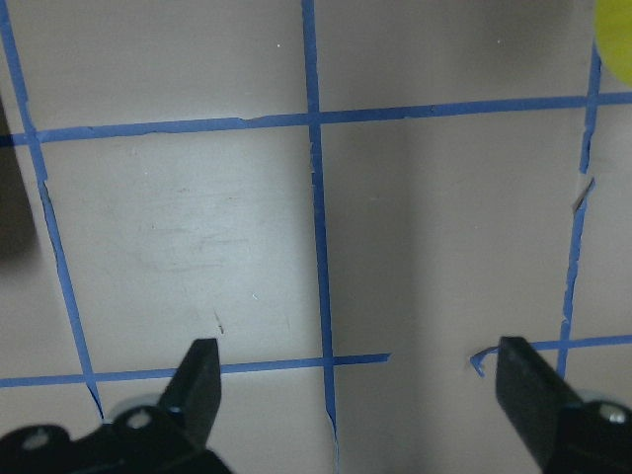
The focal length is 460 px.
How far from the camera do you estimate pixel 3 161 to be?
15.27 inches

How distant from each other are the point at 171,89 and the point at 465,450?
463 millimetres

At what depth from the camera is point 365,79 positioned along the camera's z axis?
378 mm

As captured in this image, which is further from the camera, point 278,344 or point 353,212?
point 278,344

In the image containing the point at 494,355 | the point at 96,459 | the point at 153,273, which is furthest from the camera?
the point at 494,355

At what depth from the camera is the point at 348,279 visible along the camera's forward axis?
1.418ft

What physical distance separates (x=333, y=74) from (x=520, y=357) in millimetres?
302

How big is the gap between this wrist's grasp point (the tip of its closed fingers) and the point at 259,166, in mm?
266

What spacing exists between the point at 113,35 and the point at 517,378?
1.234ft

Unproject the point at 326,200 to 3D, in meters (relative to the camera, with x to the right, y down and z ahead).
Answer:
(0.002, -0.030, 0.408)

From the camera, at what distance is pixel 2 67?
1.200ft

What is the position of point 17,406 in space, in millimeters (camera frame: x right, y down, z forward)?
(-309, 172, 462)

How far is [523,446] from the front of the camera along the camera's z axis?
0.50m

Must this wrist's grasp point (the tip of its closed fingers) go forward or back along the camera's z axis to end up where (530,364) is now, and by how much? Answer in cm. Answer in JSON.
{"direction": "back", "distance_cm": 3.7}

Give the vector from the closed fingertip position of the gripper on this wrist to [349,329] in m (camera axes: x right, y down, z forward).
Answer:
(0.013, 0.052, 0.289)

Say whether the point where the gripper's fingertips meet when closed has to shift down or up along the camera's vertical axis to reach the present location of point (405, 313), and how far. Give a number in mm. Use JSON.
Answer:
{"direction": "down", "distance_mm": 37}

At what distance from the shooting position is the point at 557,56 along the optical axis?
14.83 inches

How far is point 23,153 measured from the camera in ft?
1.27

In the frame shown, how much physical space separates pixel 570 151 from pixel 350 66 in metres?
0.20

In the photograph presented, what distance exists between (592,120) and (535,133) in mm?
49

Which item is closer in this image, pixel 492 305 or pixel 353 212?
pixel 353 212

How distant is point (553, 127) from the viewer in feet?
1.29

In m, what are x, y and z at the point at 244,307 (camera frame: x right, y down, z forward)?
(-0.076, 0.068, 0.438)

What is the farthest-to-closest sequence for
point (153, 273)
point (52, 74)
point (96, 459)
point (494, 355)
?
point (494, 355) → point (153, 273) → point (52, 74) → point (96, 459)

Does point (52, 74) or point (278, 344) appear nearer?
point (52, 74)

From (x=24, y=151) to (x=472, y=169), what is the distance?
38.2 centimetres

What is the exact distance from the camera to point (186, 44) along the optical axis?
36.6cm
